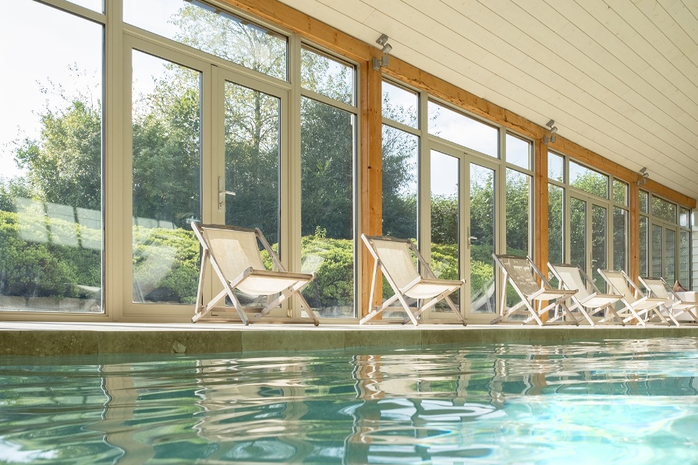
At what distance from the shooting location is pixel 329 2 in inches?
250

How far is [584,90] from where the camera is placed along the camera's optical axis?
28.5 feet

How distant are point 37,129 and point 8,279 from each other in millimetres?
970

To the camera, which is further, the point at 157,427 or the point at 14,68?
the point at 14,68

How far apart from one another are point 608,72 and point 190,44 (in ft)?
15.5

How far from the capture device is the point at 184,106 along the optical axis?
5.90m

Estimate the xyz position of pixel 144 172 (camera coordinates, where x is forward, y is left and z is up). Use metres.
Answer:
(5.59, 1.42, 0.41)

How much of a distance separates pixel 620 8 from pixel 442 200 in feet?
8.55

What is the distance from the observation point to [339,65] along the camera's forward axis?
708cm

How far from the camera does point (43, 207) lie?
5.05m

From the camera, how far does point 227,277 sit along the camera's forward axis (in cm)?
505

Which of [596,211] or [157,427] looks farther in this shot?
[596,211]

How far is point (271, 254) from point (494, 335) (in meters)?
1.61

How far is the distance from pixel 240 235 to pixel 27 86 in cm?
160

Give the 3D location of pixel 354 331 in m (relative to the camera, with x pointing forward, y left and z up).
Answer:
(3.95, -0.03, -0.51)

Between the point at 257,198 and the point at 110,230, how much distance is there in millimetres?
1347

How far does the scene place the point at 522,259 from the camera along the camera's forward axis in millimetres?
7784

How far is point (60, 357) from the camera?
9.41ft

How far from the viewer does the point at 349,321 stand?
22.1 ft

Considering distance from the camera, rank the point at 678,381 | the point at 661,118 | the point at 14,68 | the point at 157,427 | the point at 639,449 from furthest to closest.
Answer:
1. the point at 661,118
2. the point at 14,68
3. the point at 678,381
4. the point at 157,427
5. the point at 639,449

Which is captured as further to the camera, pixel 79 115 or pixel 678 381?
pixel 79 115

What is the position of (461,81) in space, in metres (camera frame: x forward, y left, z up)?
(7.99, -1.18, 1.57)

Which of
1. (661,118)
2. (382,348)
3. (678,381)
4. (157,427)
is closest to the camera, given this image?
(157,427)
